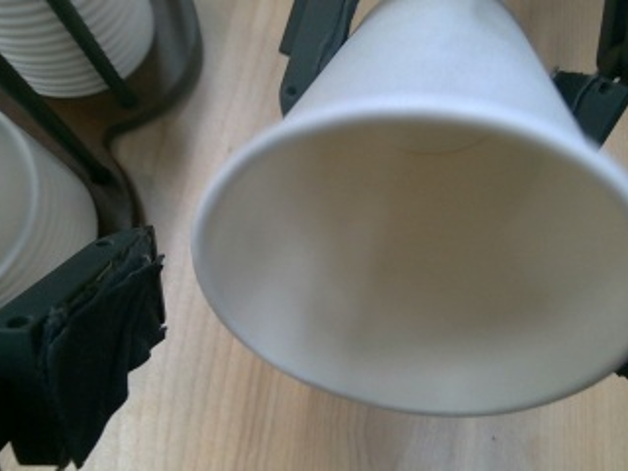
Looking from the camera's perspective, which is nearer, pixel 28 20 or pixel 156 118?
pixel 28 20

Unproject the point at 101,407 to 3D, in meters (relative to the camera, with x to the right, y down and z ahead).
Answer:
(-0.035, 0.029, 0.071)

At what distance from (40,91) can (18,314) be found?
17.0cm

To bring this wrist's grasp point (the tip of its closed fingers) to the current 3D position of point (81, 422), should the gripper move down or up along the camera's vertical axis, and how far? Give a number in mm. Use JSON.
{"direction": "down", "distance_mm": 22}

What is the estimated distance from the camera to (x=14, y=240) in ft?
0.43

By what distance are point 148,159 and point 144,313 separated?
0.14 m

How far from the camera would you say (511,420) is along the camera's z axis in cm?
19.3

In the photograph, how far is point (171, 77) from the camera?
20.4cm

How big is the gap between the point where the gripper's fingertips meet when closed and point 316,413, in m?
0.10

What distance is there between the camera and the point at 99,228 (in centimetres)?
18.5

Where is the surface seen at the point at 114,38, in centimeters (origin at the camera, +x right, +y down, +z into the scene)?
(-8.2, -8.1, 17.6)

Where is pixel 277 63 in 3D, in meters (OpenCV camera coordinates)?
(-0.019, -0.090, 0.222)

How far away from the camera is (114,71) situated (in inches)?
6.88

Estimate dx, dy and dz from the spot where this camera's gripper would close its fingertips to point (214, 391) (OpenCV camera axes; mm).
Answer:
(-55, 60, 71)

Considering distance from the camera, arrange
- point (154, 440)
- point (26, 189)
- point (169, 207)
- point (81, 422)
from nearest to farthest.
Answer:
point (81, 422) < point (26, 189) < point (154, 440) < point (169, 207)

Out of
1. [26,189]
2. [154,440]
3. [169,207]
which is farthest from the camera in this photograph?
[169,207]

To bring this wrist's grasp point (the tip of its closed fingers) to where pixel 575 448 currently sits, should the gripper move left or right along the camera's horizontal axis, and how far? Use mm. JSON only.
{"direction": "right", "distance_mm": 110}

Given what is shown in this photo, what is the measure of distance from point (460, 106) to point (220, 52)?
208mm

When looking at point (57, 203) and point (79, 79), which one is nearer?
point (57, 203)

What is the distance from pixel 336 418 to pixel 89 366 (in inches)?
5.53

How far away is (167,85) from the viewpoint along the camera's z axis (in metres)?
0.20

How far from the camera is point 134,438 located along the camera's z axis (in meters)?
0.18

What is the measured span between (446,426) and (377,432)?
0.104ft

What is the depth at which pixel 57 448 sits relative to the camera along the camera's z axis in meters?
0.06

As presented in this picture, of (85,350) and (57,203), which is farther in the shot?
(57,203)

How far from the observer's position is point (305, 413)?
0.19m

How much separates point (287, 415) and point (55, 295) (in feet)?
0.46
